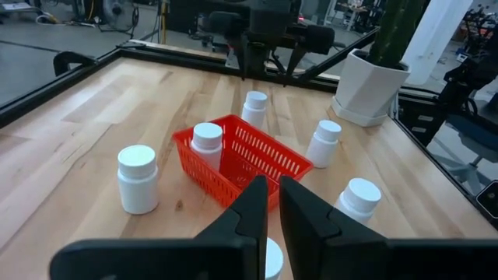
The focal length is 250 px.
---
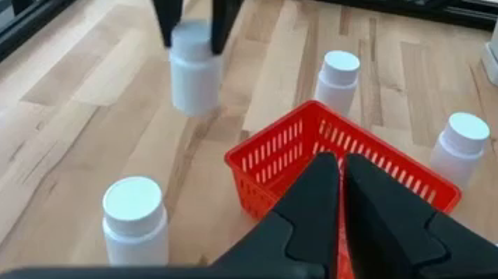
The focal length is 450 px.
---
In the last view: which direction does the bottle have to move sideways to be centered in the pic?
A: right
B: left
A

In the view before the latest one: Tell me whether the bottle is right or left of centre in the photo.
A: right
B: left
B

